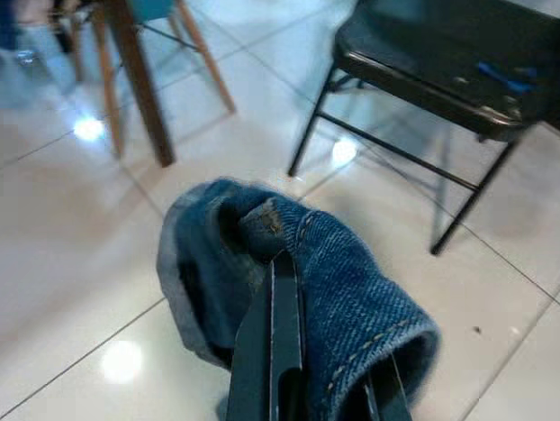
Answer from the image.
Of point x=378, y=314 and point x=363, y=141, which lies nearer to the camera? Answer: Point x=378, y=314 is closer to the camera.
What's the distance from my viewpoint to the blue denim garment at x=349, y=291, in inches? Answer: Depth: 3.0 in.
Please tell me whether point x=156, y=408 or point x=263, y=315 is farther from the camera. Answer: Looks like point x=156, y=408.
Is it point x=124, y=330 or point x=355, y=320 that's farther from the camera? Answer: Probably point x=124, y=330.
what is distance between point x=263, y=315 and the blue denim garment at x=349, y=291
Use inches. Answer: Around 0.8 in.
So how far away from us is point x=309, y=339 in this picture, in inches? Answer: It's 2.9 in away.
